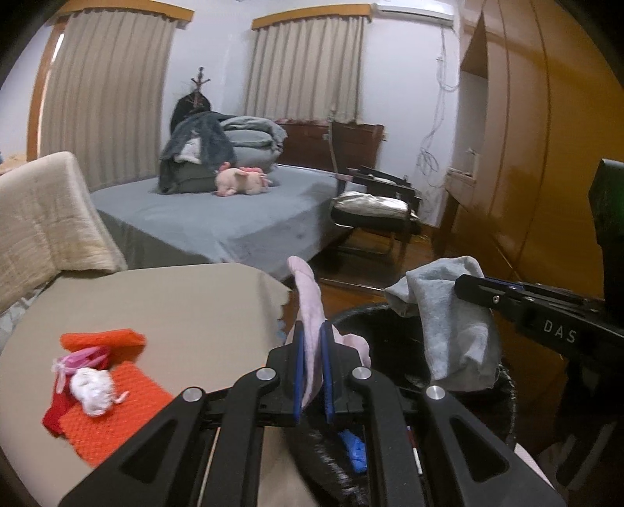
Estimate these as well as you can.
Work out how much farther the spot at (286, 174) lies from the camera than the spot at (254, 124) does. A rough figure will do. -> About 0.6 m.
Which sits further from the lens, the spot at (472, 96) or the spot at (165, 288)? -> The spot at (472, 96).
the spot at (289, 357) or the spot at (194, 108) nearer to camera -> The spot at (289, 357).
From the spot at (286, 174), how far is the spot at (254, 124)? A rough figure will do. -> About 0.6 m.
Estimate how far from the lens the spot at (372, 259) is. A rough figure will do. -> About 1.7 m.
